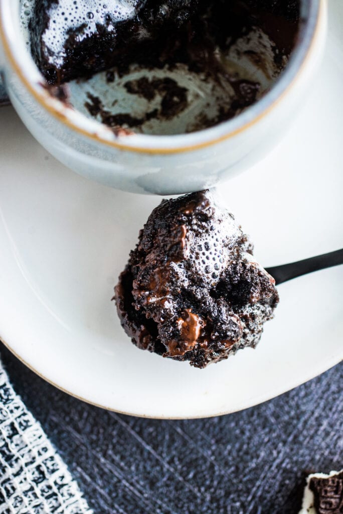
Give me the width of the chocolate cake crumb at pixel (194,284), please. (Unit: cm) No need to be exact. Leave out the unit.
5

What's the range from the camera to the chocolate cake crumb at pixel (194,284), in cm? No need to be exact. Leave out the unit.
25

